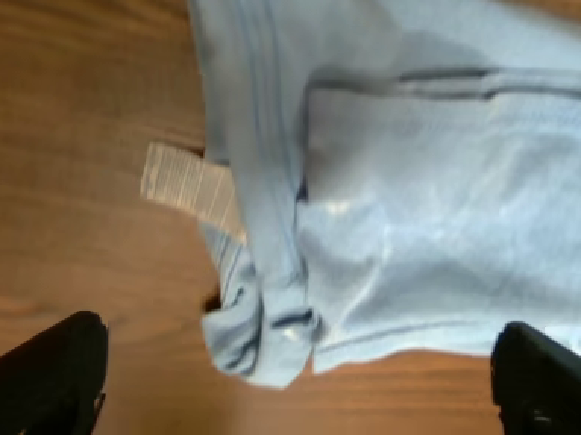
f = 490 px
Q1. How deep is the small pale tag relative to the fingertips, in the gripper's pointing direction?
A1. Around 10.4 cm

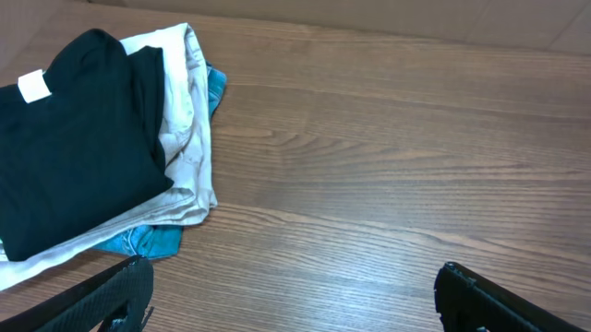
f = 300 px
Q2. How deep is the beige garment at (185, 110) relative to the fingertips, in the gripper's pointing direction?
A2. Around 28.0 cm

